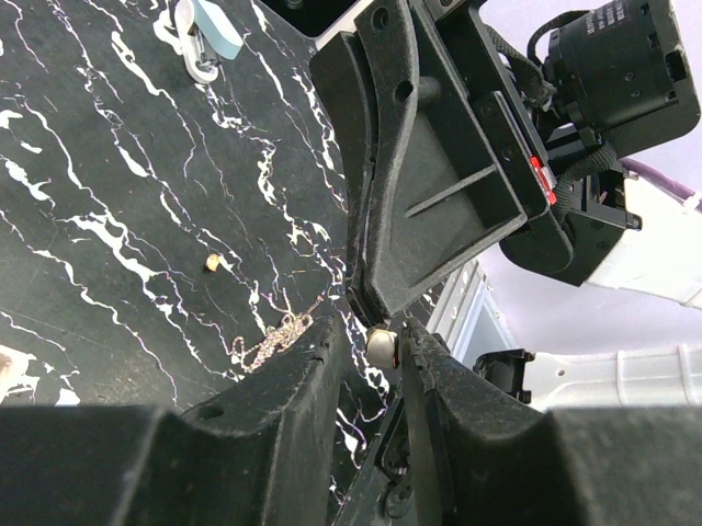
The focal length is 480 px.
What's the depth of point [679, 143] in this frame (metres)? approx. 0.536m
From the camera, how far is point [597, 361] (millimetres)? approx. 423mm
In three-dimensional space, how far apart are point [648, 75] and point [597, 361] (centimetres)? approx. 29.4cm
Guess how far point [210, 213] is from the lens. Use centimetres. approx. 40.0cm
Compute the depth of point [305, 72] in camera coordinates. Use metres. approx. 0.542m
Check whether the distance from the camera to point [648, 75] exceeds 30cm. no
